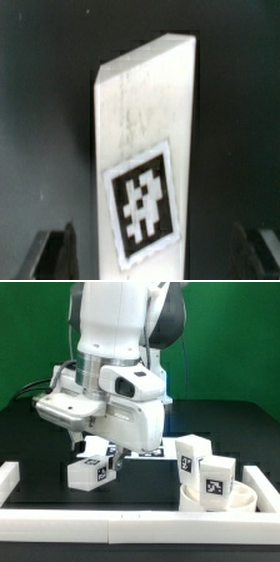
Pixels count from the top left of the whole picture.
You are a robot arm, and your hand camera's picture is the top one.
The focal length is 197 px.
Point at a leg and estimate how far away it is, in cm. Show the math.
Pixel: (144, 125)
Edges: (96, 155), (188, 159)
Span in the image = sqrt((188 - 96)**2 + (159 - 155)**2) = 92 px
Real span ~ 3.4 cm
Distance from the camera = focal length * real span / span in the image = 197 * 3.4 / 92 = 7.3 cm
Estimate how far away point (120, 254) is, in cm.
7.7
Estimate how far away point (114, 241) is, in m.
0.076
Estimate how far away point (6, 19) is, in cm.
8.9
